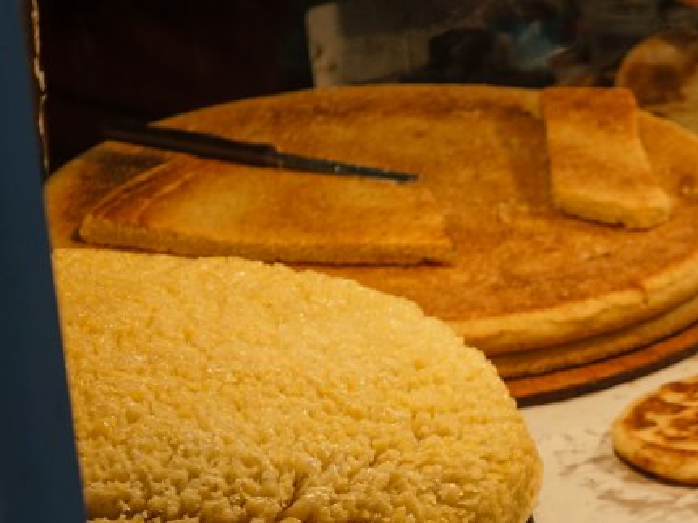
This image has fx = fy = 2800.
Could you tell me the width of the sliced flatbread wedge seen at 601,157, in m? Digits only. 0.060
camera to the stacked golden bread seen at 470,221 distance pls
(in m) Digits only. 1.616
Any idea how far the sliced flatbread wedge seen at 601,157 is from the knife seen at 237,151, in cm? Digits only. 21.4
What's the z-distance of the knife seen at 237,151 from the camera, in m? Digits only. 1.609
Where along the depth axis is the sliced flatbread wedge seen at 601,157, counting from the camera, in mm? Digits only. 1655
